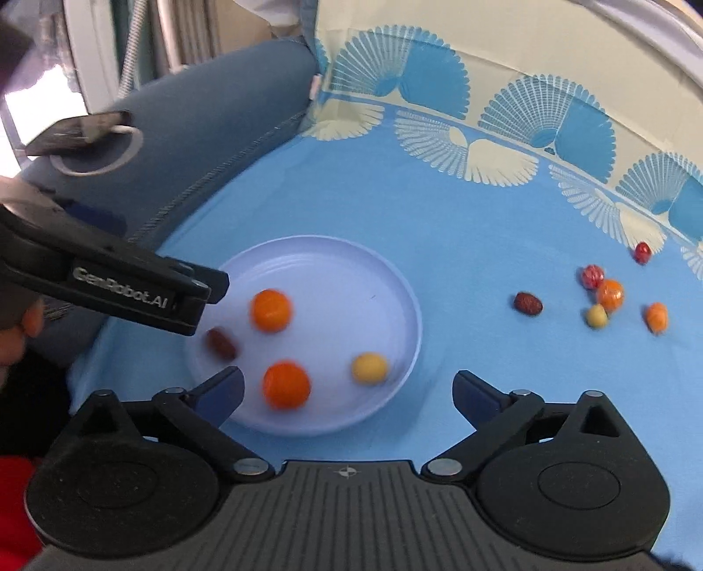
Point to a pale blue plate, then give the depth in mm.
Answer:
(333, 263), 328 mm

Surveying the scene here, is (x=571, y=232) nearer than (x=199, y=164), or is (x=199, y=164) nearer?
(x=199, y=164)

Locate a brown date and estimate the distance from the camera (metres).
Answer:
(221,343), 0.264 metres

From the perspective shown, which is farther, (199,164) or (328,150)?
(328,150)

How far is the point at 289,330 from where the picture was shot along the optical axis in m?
0.283

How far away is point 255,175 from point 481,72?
423mm

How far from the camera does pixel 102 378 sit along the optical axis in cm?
23.3

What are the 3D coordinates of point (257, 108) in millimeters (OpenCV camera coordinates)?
(-139, -279, 423)

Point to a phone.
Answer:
(79, 130)

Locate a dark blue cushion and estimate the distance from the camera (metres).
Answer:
(211, 131), 0.357 metres

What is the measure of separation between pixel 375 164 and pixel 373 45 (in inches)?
10.15

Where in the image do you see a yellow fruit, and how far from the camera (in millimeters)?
(370, 368), 246 millimeters

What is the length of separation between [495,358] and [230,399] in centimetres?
24.0

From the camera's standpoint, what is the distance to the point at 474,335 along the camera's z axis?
29.0 centimetres

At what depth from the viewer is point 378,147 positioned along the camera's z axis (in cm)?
50.8

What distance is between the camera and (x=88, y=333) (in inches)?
9.59

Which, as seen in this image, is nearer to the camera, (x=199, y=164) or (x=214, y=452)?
(x=214, y=452)

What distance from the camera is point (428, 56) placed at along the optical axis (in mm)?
458

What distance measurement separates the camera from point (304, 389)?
0.233 meters

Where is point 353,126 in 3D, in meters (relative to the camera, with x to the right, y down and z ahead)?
(0.007, -0.311, 0.553)

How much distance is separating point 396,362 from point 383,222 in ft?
0.625

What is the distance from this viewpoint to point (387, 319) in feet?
0.956
